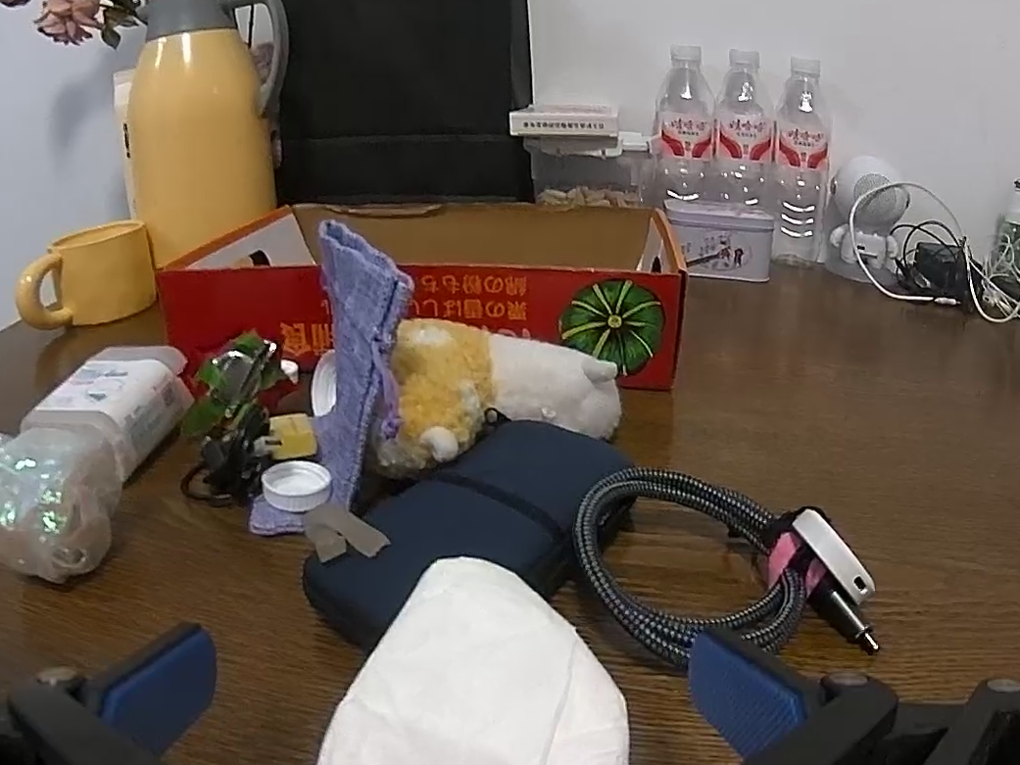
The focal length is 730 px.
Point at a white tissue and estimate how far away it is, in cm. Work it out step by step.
Location: (483, 734)
Edges: (337, 705), (625, 698)
Size in the image = √((625 - 337)² + (705 - 698)²) = 288 px
Actual size ≈ 7.9 cm
Distance from the camera = focal length × actual size / size in the image = 730 × 7.9 / 288 = 20.0 cm
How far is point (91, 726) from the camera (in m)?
0.07
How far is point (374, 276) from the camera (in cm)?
26.2
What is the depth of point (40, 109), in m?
0.87
